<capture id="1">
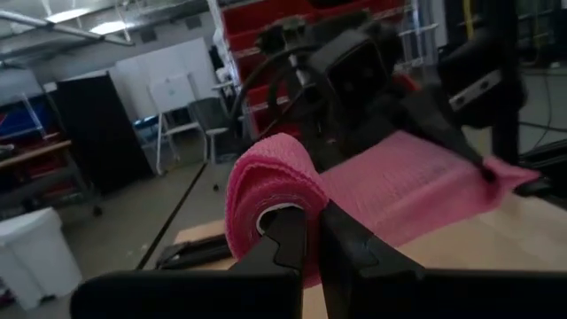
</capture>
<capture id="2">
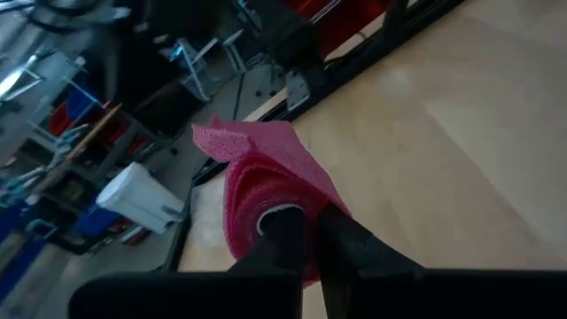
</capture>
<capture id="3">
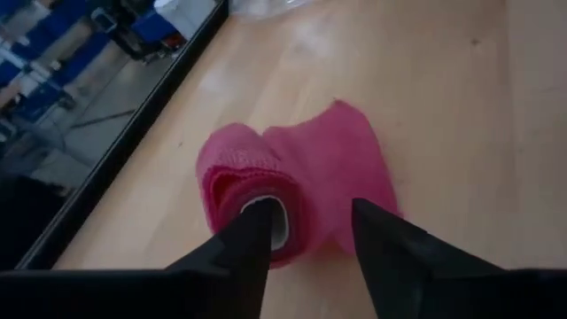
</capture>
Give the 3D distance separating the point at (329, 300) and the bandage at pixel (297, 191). 0.2 ft
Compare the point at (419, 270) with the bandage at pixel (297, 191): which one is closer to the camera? the point at (419, 270)
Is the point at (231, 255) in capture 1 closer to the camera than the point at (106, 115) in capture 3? yep
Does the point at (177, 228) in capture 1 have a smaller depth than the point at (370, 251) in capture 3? nope
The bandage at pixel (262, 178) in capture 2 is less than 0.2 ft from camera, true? nope
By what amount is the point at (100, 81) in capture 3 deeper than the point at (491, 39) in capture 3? 14.0 ft
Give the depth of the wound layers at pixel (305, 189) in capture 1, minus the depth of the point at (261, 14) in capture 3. -0.9 ft
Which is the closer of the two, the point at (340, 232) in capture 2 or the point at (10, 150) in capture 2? the point at (340, 232) in capture 2
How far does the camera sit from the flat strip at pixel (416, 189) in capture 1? 0.5 ft
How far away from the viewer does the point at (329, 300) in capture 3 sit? 0.4 ft
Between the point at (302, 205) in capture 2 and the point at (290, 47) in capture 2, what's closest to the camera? the point at (302, 205) in capture 2
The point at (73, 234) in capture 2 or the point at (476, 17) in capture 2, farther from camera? the point at (73, 234) in capture 2
